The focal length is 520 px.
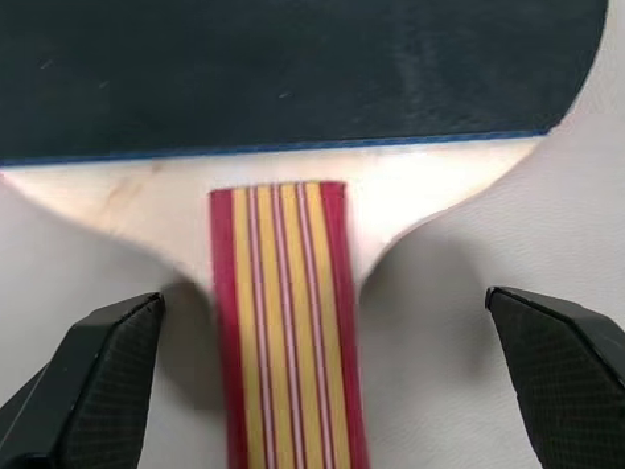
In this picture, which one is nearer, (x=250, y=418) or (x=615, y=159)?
(x=250, y=418)

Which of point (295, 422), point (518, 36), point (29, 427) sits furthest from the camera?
point (518, 36)

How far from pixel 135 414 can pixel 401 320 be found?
5.8cm

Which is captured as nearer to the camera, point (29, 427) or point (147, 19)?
point (29, 427)

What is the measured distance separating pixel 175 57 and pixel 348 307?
0.061 metres

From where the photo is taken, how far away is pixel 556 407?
8.2 centimetres

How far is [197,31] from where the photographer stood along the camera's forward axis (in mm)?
106

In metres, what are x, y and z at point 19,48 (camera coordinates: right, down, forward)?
(-0.058, -0.037, 0.100)

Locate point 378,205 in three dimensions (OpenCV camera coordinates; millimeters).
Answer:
(12, -5, 101)

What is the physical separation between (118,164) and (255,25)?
0.130ft

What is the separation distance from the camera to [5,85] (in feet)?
0.326

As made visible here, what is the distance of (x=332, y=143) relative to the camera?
0.108 m

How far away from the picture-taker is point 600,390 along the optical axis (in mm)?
71

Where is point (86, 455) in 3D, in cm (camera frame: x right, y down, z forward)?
(-2.8, 2.8, 6.2)

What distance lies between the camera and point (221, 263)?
9.4 cm

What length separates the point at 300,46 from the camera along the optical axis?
0.109m

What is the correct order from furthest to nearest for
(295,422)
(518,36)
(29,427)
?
(518,36) → (295,422) → (29,427)

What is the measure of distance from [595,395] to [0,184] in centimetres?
11.4

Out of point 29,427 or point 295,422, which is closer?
point 29,427

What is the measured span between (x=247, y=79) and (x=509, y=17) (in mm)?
57

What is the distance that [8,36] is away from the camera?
0.100 metres

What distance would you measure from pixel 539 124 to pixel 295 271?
0.063m

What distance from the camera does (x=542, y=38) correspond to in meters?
0.117
